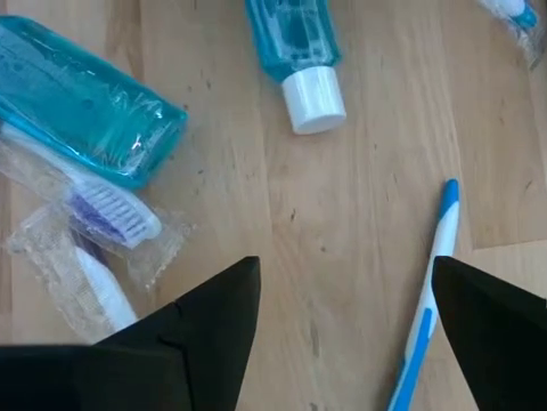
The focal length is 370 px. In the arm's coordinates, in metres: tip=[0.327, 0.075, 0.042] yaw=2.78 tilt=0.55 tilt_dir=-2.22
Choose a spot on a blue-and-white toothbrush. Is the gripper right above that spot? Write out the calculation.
Blue-and-white toothbrush: at (447, 230)
Spot straight below the gripper: (317, 269)
Gap right in the picture ≈ 0.057 m
Gap up in the picture ≈ 0.016 m
Picture right, in the arm's axes = (cos(yaw), sin(yaw)) = (cos(2.78), sin(2.78)) = (-0.935, 0.354)
Picture up, in the arm's axes = (-sin(yaw), cos(yaw)) = (-0.354, -0.935)
Move = gap right × picture right + gap up × picture up = 0.057 × (-0.935, 0.354) + 0.016 × (-0.354, -0.935) = (-0.059, 0.005) m
Goal = tip + move = (0.327, 0.075) + (-0.059, 0.005) = (0.268, 0.080) m
Distance to move = √((-0.059)² + 0.005²) = 0.059 m
Lined up (within 0.02 m)? 0.059 ≥ 0.02, so no
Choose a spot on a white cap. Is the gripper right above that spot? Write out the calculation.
White cap: at (312, 91)
Spot straight below the gripper: (317, 269)
Gap right in the picture ≈ -0.007 m
Gap up in the picture ≈ 0.066 m
Picture right, in the arm's axes = (cos(yaw), sin(yaw)) = (cos(2.78), sin(2.78)) = (-0.935, 0.354)
Picture up, in the arm's axes = (-sin(yaw), cos(yaw)) = (-0.354, -0.935)
Move = gap right × picture right + gap up × picture up = -0.007 × (-0.935, 0.354) + 0.066 × (-0.354, -0.935) = (-0.017, -0.064) m
Goal = tip + move = (0.327, 0.075) + (-0.017, -0.064) = (0.310, 0.011) m
Distance to move = √((-0.017)² + (-0.064)²) = 0.066 m
Lined up (within 0.02 m)? 0.066 ≥ 0.02, so no
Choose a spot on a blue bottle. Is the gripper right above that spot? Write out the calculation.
Blue bottle: at (39, 81)
Spot straight below the gripper: (317, 269)
Gap right in the picture ≈ -0.100 m
Gap up in the picture ≈ 0.061 m
Picture right, in the arm's axes = (cos(yaw), sin(yaw)) = (cos(2.78), sin(2.78)) = (-0.935, 0.354)
Picture up, in the arm's axes = (-sin(yaw), cos(yaw)) = (-0.354, -0.935)
Move = gap right × picture right + gap up × picture up = -0.100 × (-0.935, 0.354) + 0.061 × (-0.354, -0.935) = (0.072, -0.092) m
Goal = tip + move = (0.327, 0.075) + (0.072, -0.092) = (0.399, -0.017) m
Distance to move = √(0.072² + (-0.092)²) = 0.117 m
Lined up (within 0.02 m)? 0.117 ≥ 0.02, so no
